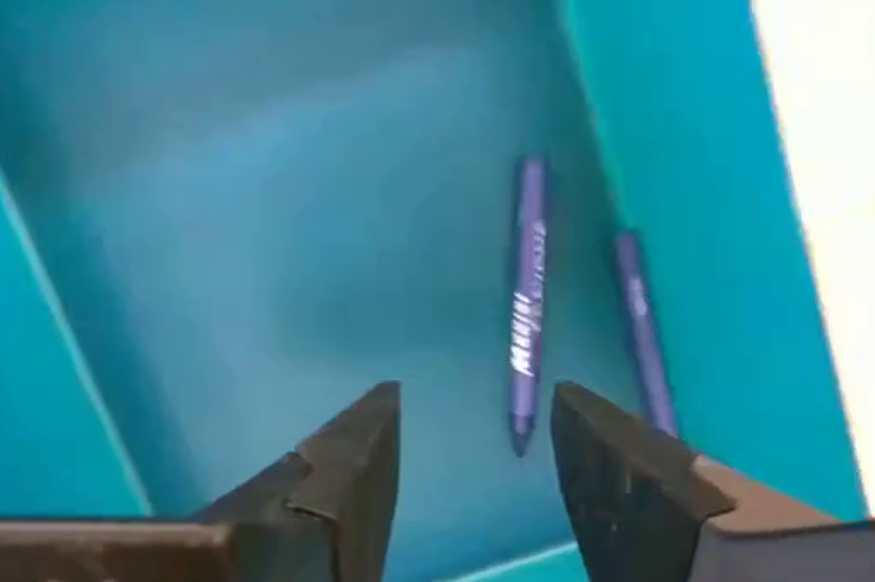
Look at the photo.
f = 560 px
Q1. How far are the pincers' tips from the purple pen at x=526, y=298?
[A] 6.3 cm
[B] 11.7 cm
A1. A

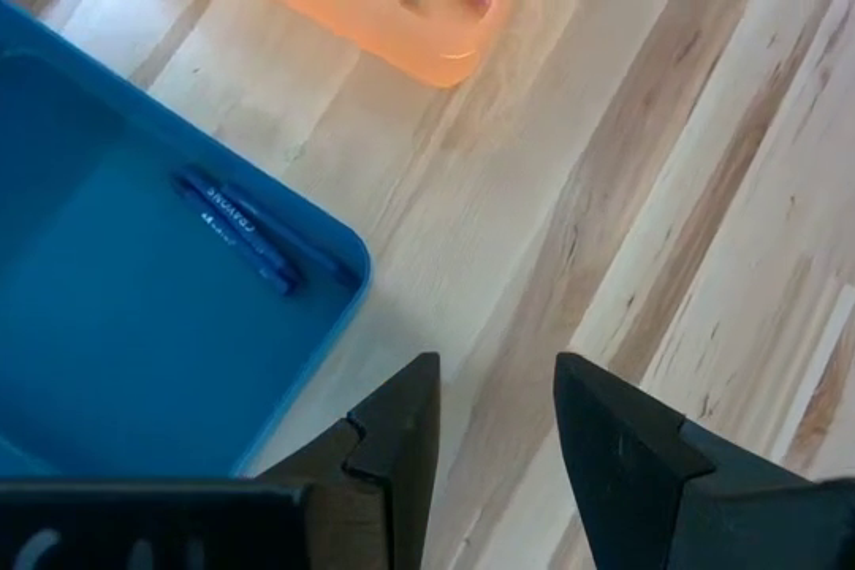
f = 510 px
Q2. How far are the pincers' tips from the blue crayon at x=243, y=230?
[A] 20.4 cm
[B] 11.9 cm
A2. A

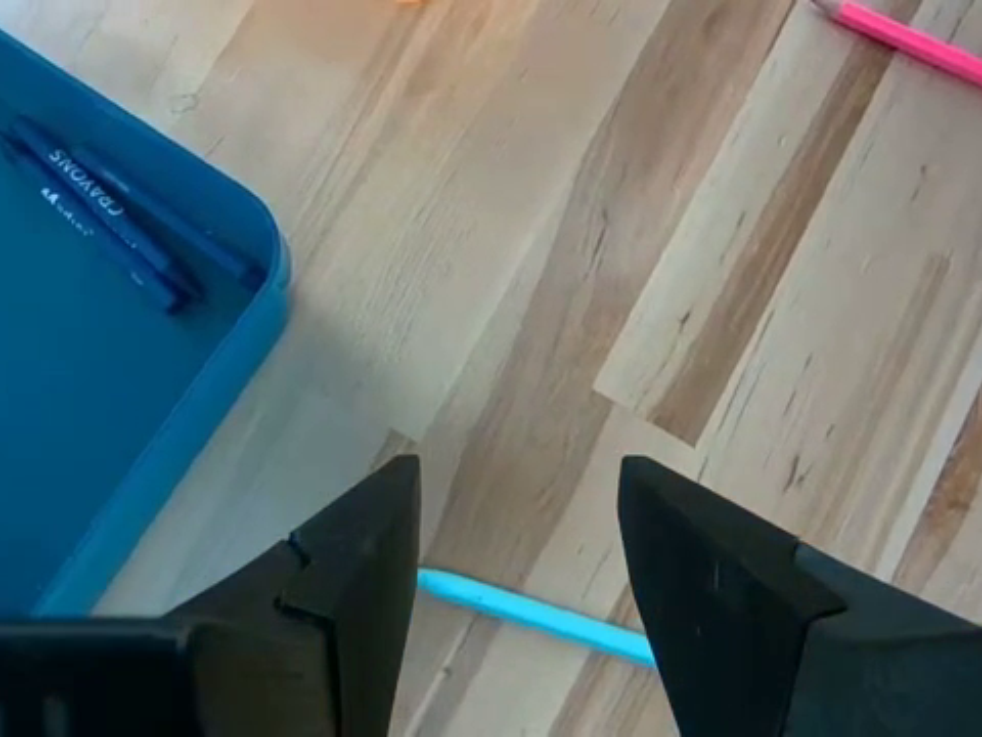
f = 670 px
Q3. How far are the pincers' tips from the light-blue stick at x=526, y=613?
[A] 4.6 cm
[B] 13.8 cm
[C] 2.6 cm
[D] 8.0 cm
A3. B

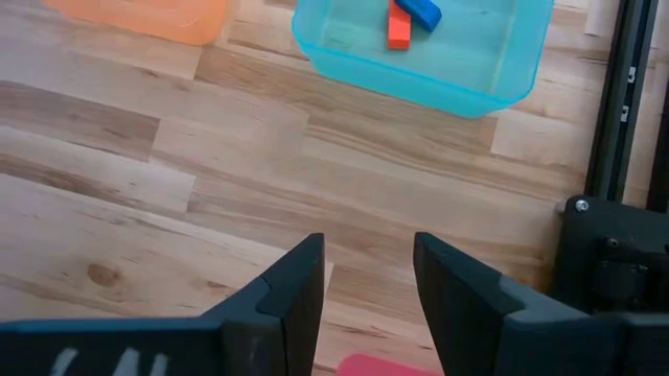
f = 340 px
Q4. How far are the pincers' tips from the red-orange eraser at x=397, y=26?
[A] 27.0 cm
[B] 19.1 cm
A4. A

